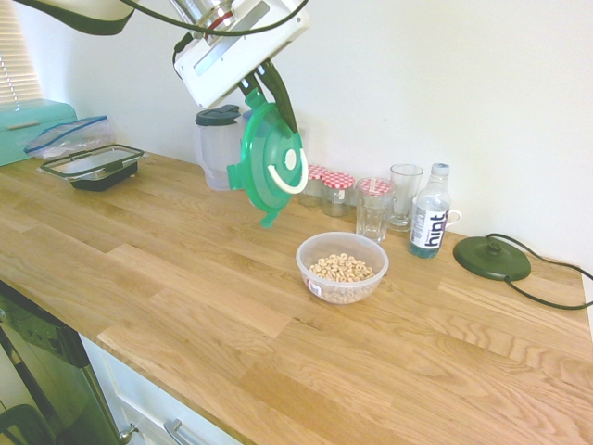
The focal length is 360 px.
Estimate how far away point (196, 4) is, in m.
0.441
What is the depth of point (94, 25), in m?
0.422
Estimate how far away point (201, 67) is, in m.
0.507
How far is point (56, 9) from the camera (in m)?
0.391
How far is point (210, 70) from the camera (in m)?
0.503
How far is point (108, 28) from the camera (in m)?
0.435
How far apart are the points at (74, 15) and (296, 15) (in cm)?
25.0
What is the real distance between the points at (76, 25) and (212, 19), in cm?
15.5
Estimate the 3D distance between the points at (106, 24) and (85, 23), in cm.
2.1
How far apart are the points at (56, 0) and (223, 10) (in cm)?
18.0
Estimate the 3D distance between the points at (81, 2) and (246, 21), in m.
0.184
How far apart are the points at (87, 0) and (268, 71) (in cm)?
21.4
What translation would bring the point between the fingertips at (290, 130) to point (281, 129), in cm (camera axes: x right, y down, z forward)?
-1.3, 0.1, -0.8
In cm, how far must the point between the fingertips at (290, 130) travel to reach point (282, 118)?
2.4
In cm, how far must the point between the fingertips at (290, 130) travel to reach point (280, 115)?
2.8
